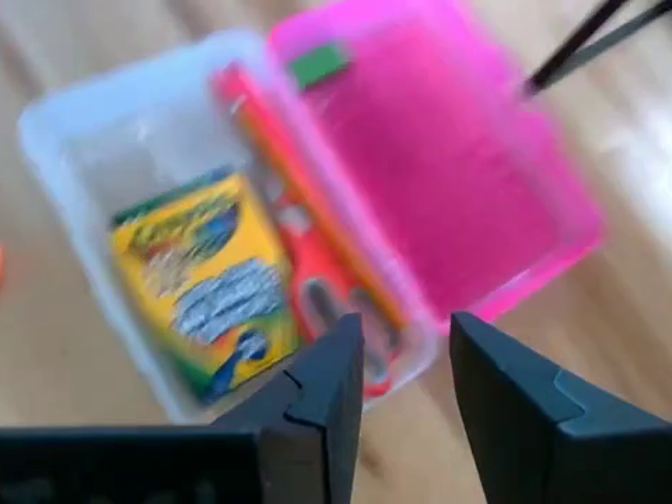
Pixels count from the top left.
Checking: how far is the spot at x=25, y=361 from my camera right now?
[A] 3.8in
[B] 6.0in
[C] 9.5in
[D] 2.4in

C

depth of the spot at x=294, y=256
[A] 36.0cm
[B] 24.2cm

B

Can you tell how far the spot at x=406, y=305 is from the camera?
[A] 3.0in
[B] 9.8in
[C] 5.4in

B

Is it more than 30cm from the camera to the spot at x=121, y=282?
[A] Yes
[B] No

B

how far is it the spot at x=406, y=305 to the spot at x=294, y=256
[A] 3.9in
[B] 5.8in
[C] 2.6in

C

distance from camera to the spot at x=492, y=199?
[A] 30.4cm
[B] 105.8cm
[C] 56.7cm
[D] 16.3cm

A

